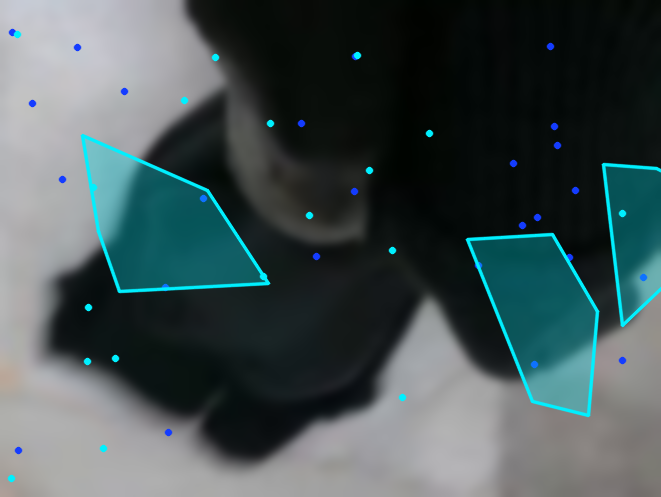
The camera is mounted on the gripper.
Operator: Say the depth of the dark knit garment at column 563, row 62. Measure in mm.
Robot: 63
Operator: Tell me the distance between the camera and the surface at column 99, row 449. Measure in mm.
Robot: 615
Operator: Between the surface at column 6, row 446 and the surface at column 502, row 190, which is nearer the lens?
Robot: surface at column 502, row 190
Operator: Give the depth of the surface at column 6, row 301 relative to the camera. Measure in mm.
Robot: 602
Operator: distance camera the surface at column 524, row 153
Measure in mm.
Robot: 64
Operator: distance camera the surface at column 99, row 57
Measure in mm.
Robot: 599
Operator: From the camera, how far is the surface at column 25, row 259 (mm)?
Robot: 601
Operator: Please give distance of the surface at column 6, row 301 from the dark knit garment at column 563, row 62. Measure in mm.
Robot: 580
